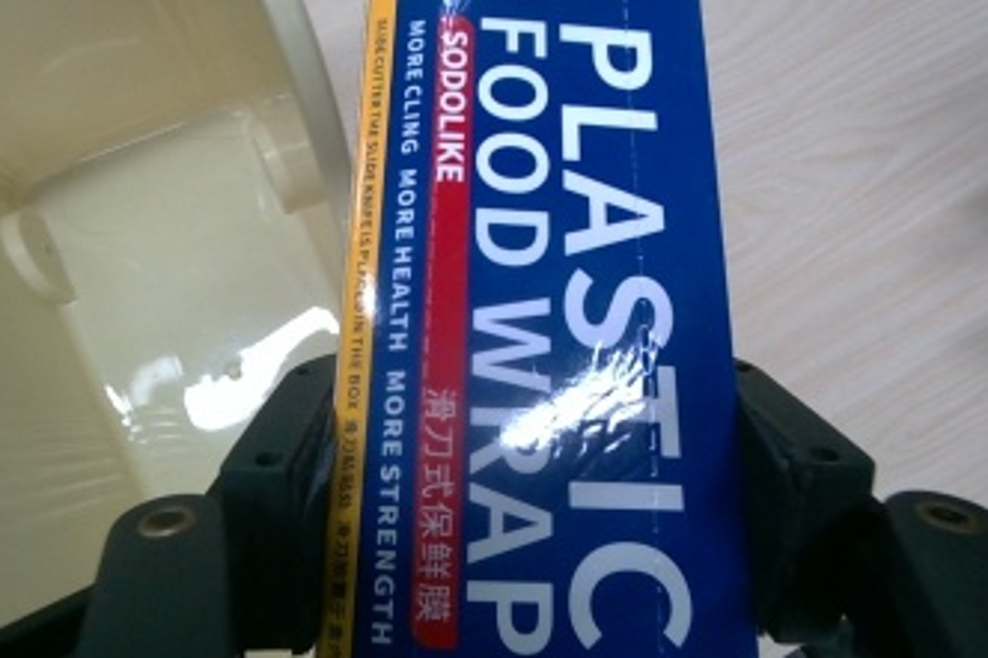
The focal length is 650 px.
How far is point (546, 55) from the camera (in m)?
0.108
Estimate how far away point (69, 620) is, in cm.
6.6
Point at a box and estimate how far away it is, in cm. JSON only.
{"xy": [540, 573], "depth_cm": 8.0}
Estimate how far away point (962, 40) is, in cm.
43.8
